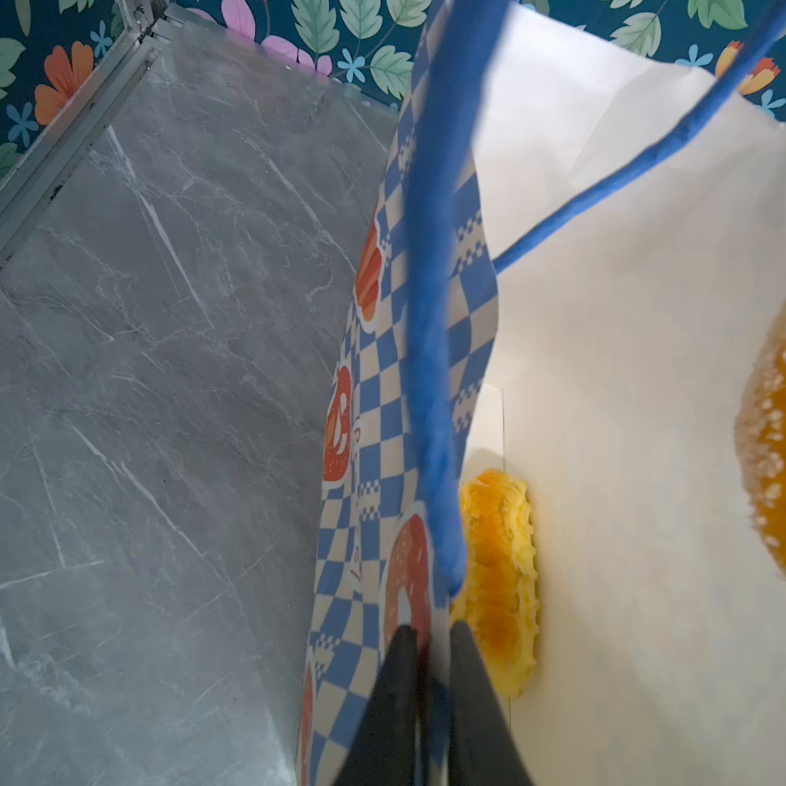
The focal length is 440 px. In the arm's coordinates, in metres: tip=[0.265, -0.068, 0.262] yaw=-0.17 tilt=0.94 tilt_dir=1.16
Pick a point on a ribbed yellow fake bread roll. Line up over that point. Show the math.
Ribbed yellow fake bread roll: pixel (498, 604)
Spot straight below the gripper: (368, 636)
Gap right in the image ~ 0.098 m
Gap up in the image ~ 0.011 m
Image right, in the arm's axes = (cos(yaw), sin(yaw)) = (cos(-0.17), sin(-0.17)) = (0.986, -0.169)
Image up, in the arm's axes = (-sin(yaw), cos(yaw)) = (0.169, 0.986)
Move = gap right * image right + gap up * image up = 0.098 * (0.986, -0.169) + 0.011 * (0.169, 0.986) = (0.098, -0.006) m
Goal = tip + move = (0.265, -0.068) + (0.098, -0.006) = (0.363, -0.074) m
Length of the move = sqrt(0.098**2 + (-0.006)**2) = 0.098 m
Lined up to begin with (within 0.02 m)? 0.098 >= 0.02, so no
